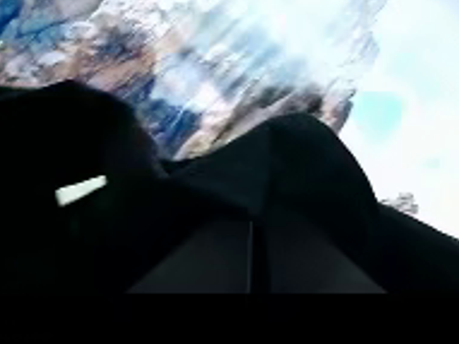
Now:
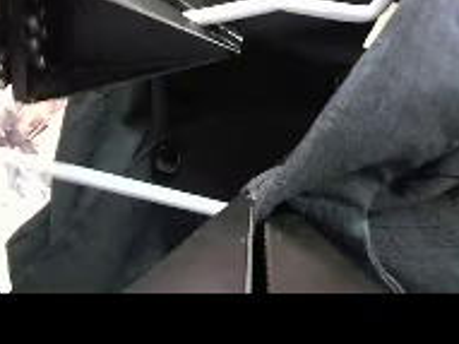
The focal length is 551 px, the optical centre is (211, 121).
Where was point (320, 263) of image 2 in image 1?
on the gripper
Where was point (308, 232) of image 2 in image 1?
on the gripper
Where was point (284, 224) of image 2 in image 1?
on the gripper
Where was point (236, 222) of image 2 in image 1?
on the gripper
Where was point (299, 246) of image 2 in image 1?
on the gripper
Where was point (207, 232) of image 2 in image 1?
on the gripper
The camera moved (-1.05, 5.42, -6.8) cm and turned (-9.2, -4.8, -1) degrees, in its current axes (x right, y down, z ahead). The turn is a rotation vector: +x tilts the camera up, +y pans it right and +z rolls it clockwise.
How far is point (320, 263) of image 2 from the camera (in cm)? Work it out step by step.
Match in image 1: it moves with the camera, so can't triangulate
Estimated depth ≈ 11.4 cm
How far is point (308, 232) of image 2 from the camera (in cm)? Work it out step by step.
Match in image 1: it moves with the camera, so can't triangulate
Estimated depth ≈ 13.1 cm
